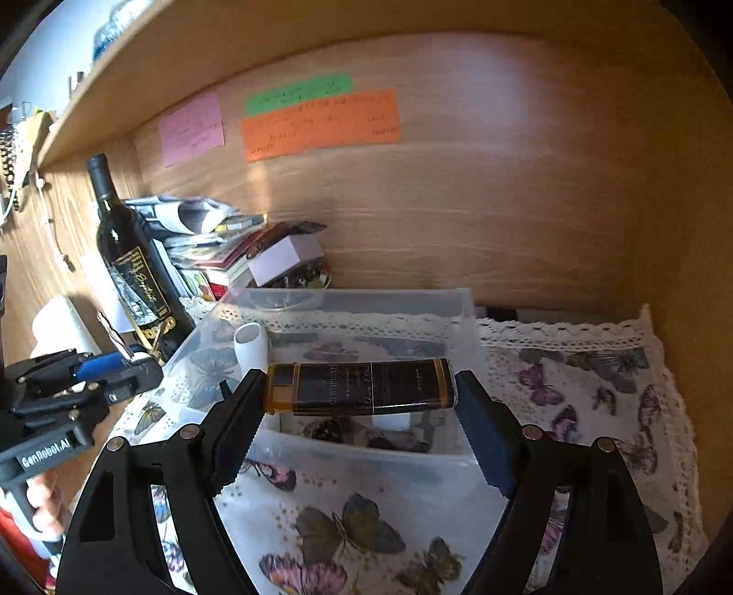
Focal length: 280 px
### Estimate the distance that separates point (296, 321) and the butterfly cloth at pixel (573, 389). Give it in centimetres. Tell me briefly.
31 cm or so.

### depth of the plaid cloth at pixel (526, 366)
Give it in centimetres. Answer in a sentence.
I'd need a view that shows the plaid cloth, and this one doesn't.

